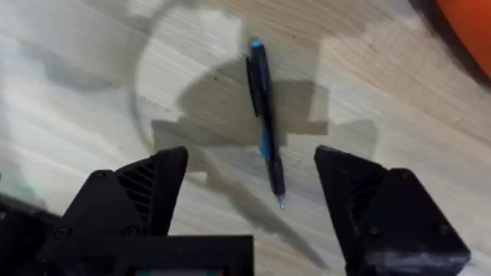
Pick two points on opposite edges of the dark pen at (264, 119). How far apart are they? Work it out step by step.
Physical size ≈ 13.1 cm
Edge pixels: (253, 41), (275, 196)
Size in the image = sqrt((275 - 253)^2 + (196 - 41)^2) = 157 px
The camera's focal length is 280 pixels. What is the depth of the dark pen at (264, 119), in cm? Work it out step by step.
Depth = focal length * physical size / size in the image = 280 * 13.1 / 157 = 23.4 cm
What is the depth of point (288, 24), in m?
0.199
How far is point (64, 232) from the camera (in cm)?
11.2
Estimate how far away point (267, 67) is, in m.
0.208
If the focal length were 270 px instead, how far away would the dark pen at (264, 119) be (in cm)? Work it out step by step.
Depth = focal length * physical size / size in the image = 270 * 13.1 / 157 = 22.5 cm
